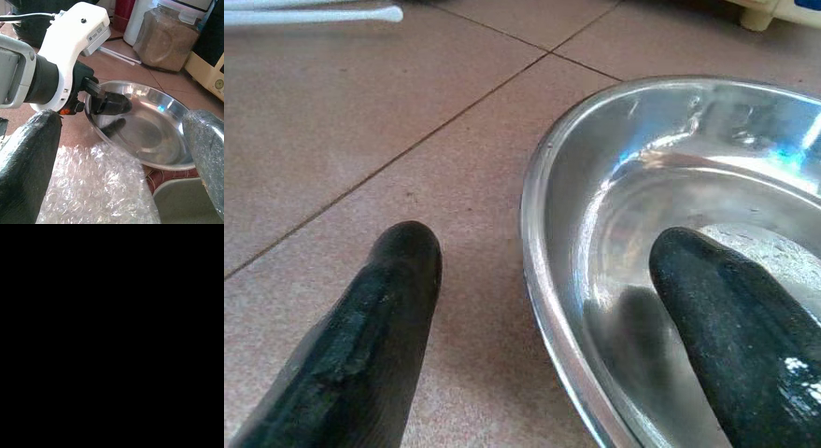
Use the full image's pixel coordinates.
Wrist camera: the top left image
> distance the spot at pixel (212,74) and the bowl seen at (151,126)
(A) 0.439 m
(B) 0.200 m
B
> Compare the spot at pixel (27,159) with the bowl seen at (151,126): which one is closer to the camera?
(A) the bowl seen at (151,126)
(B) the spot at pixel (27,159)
B
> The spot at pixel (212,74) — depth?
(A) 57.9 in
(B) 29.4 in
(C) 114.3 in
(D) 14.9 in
D
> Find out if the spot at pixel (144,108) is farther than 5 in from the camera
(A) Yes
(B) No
A
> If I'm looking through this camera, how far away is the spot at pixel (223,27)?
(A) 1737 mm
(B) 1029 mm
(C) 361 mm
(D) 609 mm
C
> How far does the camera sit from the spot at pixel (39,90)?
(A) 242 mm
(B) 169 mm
B
